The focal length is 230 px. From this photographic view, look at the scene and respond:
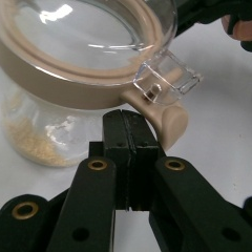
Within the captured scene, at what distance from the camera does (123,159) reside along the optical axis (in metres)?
0.081

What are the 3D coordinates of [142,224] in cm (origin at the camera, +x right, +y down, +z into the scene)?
(1.1, 6.8, 15.9)

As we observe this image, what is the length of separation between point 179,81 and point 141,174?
0.042m

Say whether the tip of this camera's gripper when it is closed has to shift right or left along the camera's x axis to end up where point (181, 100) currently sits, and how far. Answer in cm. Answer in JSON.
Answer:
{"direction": "right", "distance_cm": 5.9}

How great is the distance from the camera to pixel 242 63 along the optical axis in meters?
0.317

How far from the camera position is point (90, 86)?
10.1 cm

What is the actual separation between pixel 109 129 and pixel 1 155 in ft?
0.304

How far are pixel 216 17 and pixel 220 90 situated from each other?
0.465 feet

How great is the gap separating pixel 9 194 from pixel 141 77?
0.349 ft

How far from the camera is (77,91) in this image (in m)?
0.101

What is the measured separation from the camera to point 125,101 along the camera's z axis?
0.096 meters

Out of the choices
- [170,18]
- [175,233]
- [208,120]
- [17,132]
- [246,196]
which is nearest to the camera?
[175,233]

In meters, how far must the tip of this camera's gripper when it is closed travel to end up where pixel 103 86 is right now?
0.027

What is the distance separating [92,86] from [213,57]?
244mm

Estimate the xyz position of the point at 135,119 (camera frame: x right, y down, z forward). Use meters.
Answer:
(0.004, -0.003, 0.101)

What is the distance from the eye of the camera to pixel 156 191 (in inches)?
3.09

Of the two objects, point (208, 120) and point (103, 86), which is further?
point (208, 120)

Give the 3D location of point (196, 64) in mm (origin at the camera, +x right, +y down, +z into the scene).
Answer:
(82, -73, 280)

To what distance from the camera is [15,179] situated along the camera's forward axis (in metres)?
0.139

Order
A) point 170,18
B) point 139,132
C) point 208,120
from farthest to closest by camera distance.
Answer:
point 208,120 → point 170,18 → point 139,132

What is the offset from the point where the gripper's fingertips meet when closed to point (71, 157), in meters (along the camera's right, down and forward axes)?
(-0.035, 0.017, 0.047)

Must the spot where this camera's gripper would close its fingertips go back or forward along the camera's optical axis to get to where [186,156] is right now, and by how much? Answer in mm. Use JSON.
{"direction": "forward", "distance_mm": 93}

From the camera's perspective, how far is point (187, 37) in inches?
11.91

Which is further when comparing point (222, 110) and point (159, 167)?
point (222, 110)

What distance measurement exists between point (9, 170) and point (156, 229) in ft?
0.349

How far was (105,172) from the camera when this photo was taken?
0.231ft

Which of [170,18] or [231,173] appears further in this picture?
[231,173]
